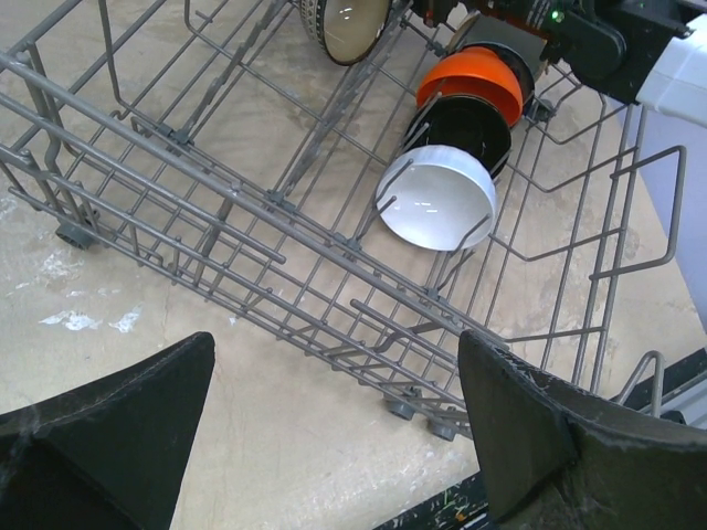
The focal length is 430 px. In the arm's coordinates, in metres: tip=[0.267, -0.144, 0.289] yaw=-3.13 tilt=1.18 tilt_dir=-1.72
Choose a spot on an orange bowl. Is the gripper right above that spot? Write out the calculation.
Orange bowl: pixel (472, 72)
Where the gripper would land: (236, 382)
Error right in the image ≈ 0.186 m
Error up in the image ≈ 0.295 m
Image right, in the arm's axes = (cos(yaw), sin(yaw)) = (cos(-3.13), sin(-3.13)) = (-1.000, -0.012)
Image up, in the arm's axes = (-sin(yaw), cos(yaw)) = (0.012, -1.000)
Move = error right · image right + error up · image up = 0.186 · (-1.000, -0.012) + 0.295 · (0.012, -1.000) = (-0.182, -0.297) m
Target = tip + move = (0.267, -0.144) + (-0.182, -0.297) = (0.085, -0.441) m
Distance to move = √((-0.182)² + (-0.297)²) = 0.348 m
Lined up (within 0.02 m)? 0.348 ≥ 0.02, so no
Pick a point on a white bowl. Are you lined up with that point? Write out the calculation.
White bowl: pixel (443, 192)
Where the gripper would land: (236, 382)
Error right in the image ≈ 0.172 m
Error up in the image ≈ 0.180 m
Image right, in the arm's axes = (cos(yaw), sin(yaw)) = (cos(-3.13), sin(-3.13)) = (-1.000, -0.012)
Image up, in the arm's axes = (-sin(yaw), cos(yaw)) = (0.012, -1.000)
Move = error right · image right + error up · image up = 0.172 · (-1.000, -0.012) + 0.180 · (0.012, -1.000) = (-0.170, -0.182) m
Target = tip + move = (0.267, -0.144) + (-0.170, -0.182) = (0.097, -0.326) m
Distance to move = √((-0.170)² + (-0.182)²) = 0.249 m
Lined up (within 0.02 m)? 0.249 ≥ 0.02, so no
